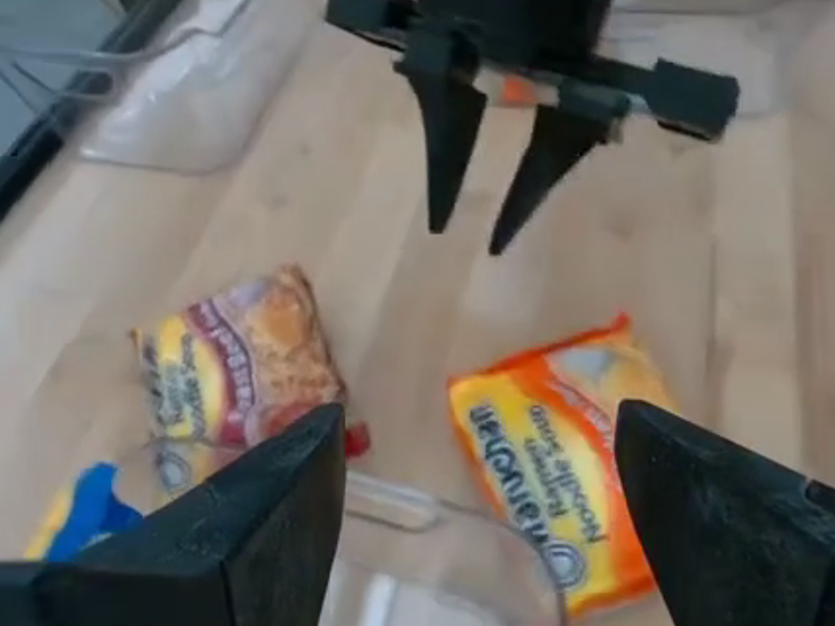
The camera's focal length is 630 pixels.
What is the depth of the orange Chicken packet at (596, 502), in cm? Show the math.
True span ~ 12.3 cm
Edges: (539, 348), (632, 597)
Span in pixels = sqrt((632 - 539)**2 + (597 - 348)**2) = 266 px
Depth = focal length * true span / span in pixels = 630 * 12.3 / 266 = 29.1 cm
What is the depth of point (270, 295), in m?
0.346
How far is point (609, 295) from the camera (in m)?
0.372
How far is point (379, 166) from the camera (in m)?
0.451
